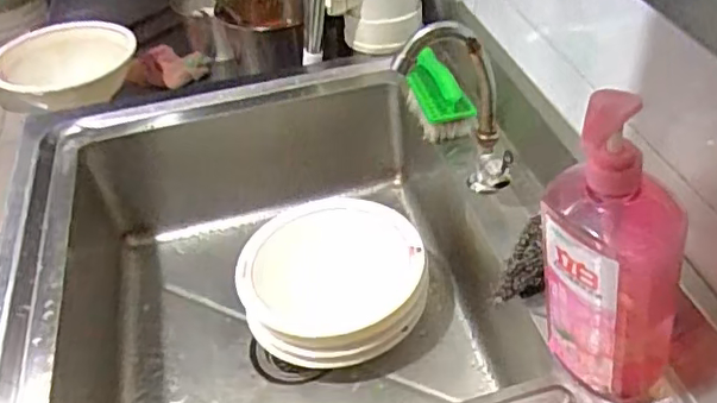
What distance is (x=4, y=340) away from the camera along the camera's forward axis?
0.660m

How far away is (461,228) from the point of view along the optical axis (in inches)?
30.73

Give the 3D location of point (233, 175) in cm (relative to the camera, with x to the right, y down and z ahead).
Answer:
(-16.8, -3.6, 97.3)

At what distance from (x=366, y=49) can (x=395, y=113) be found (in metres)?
0.140

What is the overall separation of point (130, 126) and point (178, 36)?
38.2 centimetres

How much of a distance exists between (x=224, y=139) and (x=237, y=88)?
70 millimetres

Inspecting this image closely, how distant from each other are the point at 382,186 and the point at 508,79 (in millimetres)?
271

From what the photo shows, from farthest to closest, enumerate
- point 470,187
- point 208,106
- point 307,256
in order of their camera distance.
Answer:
point 208,106, point 307,256, point 470,187

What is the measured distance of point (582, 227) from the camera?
1.447 ft

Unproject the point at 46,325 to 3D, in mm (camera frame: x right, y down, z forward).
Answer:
(-281, 113, 669)

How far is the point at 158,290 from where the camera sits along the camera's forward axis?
2.985ft

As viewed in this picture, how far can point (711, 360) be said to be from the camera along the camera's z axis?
520 mm

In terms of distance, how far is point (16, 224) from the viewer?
2.546ft

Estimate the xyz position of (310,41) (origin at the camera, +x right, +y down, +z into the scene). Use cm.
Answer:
(-7.1, -25.4, 109.4)

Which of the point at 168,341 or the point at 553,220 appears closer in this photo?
the point at 553,220

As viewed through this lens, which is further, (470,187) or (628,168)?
(470,187)

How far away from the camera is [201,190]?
0.978 metres

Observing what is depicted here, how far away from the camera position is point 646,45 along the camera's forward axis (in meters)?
0.593

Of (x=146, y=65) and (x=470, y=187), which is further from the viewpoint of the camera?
(x=146, y=65)

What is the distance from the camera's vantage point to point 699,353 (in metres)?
0.525

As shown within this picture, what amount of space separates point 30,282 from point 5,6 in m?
1.951

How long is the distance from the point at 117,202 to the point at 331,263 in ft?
1.007

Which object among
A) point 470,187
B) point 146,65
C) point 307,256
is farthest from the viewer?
point 146,65
